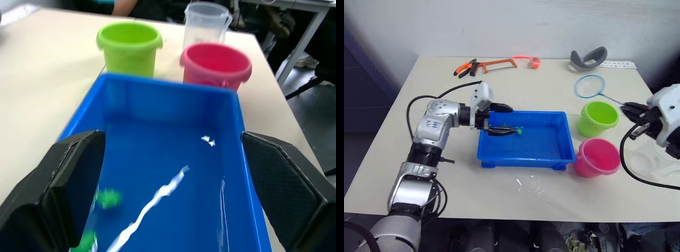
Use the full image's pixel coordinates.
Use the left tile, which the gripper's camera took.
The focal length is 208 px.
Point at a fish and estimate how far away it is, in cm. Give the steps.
Location: (109, 198)
Opposite edges: (97, 202), (120, 194)
Apparent size = √((120 - 97)² + (202 - 194)²) = 24 px
True size ≈ 2.5 cm
Distance = focal length × true size / apparent size = 208 × 2.5 / 24 = 21.7 cm
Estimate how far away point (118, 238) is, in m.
0.197
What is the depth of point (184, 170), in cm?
26.1
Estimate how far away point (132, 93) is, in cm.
30.4
